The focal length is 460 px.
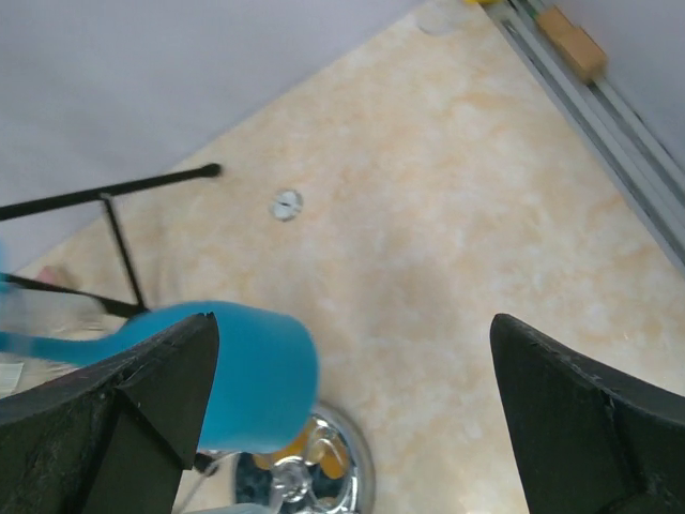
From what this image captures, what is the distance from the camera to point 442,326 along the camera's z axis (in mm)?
432

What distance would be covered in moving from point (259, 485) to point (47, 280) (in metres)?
0.45

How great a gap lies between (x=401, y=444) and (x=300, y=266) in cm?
21.5

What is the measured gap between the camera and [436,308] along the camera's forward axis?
1.443 ft

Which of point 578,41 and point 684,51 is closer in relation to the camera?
point 684,51

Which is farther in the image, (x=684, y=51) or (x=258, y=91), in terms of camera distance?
(x=258, y=91)

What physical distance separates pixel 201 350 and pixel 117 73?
0.49 meters

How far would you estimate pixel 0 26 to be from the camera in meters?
0.44

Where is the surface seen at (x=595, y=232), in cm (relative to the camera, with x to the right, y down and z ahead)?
(22.5, -2.1, 39.9)

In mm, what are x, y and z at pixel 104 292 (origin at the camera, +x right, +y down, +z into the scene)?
(-321, 48, 636)

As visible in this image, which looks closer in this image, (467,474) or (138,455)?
(138,455)

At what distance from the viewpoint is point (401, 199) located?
19.27 inches

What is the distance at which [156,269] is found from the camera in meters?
0.61

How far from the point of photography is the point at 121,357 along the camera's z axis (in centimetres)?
10.7

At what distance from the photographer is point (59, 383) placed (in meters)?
0.09

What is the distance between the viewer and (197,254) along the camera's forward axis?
0.59 meters

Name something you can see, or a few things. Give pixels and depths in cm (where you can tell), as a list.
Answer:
- metal rail [658, 205]: 39.7 cm
- blue glass [263, 375]

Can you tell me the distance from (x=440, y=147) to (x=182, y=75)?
308mm
